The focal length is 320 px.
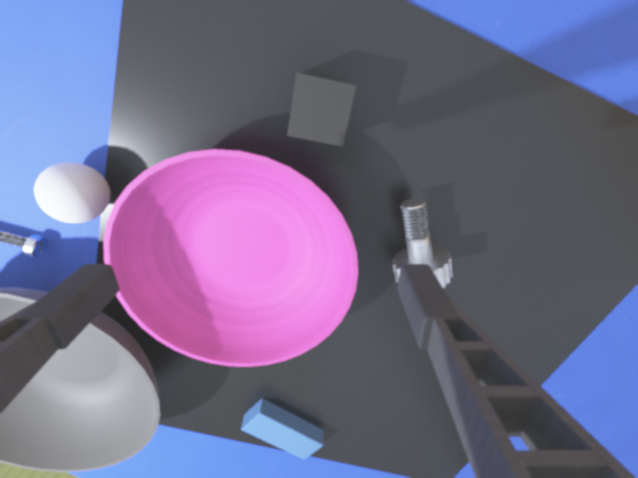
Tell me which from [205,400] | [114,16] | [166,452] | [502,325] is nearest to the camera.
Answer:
[114,16]

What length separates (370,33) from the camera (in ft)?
0.593

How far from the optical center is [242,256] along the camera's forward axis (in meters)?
0.235

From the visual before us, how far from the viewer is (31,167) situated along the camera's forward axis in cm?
21.1

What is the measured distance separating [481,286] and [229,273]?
0.646 feet

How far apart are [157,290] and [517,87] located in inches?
10.49

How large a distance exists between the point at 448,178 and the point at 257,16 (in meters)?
0.151

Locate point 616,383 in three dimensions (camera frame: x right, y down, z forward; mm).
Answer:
(287, 140, 312)

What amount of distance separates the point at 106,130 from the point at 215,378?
0.720 ft

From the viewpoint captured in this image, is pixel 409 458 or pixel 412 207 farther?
pixel 409 458

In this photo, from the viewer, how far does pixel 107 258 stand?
192mm

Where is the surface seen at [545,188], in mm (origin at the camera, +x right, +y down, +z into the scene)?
(156, -35, 222)

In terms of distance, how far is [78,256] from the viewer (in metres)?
0.240

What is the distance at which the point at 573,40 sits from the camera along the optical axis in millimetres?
186

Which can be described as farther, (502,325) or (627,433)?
(627,433)

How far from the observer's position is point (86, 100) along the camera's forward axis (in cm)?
19.4

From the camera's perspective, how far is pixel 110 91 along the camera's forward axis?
0.193 m
